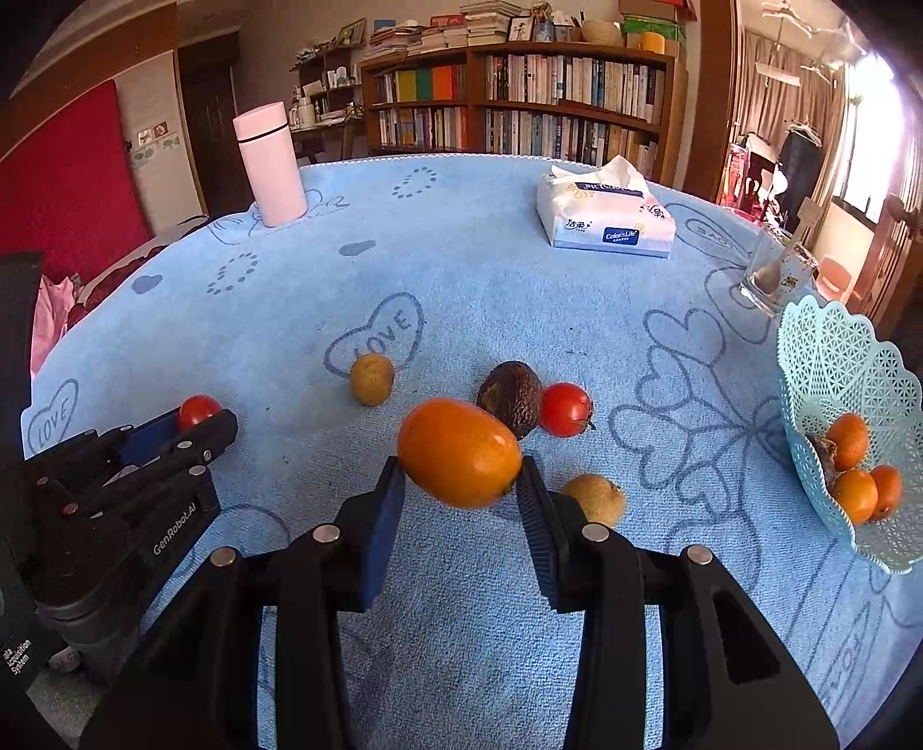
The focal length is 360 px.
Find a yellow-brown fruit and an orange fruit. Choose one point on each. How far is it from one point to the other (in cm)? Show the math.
Yellow-brown fruit: pixel (371, 379), depth ≈ 17.9 cm
Orange fruit: pixel (458, 453), depth ≈ 10.2 cm
Gap across the image ≈ 4.9 cm
Depth gap = 17.9 - 10.2 = 7.7 cm
Distance = √(gap across the image² + depth gap²) = √(4.9² + 7.7²) = 9.1 cm
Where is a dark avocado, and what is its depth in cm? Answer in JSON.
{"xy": [510, 398], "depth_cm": 15.6}
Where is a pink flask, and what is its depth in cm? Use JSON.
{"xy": [271, 164], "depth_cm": 32.0}
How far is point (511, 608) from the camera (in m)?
0.120
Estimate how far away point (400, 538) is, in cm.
14.2
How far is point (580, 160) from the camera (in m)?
1.087
